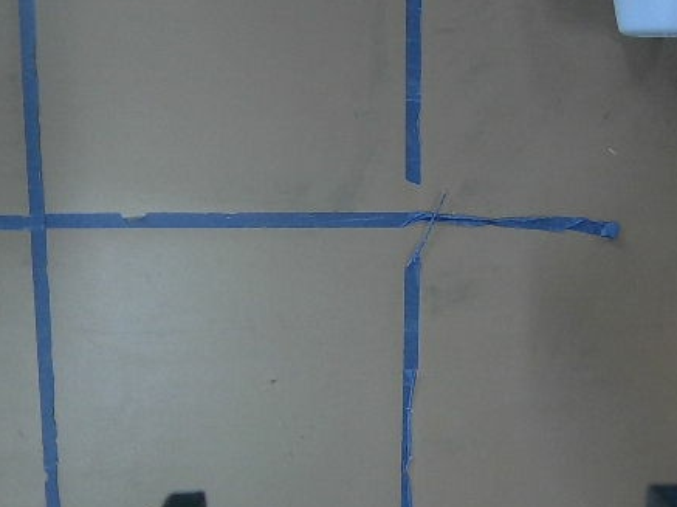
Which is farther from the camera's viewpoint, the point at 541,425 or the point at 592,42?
the point at 541,425

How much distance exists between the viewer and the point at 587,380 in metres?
0.487

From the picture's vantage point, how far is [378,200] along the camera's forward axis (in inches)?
18.63

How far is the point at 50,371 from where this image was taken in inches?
19.63

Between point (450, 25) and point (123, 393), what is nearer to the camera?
point (450, 25)

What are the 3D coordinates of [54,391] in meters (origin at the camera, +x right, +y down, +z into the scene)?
(-0.193, 0.094, 0.501)

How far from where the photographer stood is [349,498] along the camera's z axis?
0.506 metres

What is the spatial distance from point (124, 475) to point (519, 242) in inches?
12.39

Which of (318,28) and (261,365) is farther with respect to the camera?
(261,365)

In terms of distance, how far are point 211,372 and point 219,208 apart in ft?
0.368

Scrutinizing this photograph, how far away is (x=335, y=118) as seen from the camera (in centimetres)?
46.6

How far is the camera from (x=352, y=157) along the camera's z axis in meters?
0.469

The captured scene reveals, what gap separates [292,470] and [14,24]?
345mm

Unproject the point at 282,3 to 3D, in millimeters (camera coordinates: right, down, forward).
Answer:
(-35, -158, 455)

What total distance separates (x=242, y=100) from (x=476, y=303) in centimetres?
20.4

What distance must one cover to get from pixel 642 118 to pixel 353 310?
0.744ft

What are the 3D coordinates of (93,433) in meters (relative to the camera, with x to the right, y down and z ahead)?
(-0.168, 0.124, 0.505)

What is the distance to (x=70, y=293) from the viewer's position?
1.605ft

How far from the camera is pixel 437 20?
1.489 ft

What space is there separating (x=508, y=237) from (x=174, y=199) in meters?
0.222

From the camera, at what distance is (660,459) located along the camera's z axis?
49.4cm
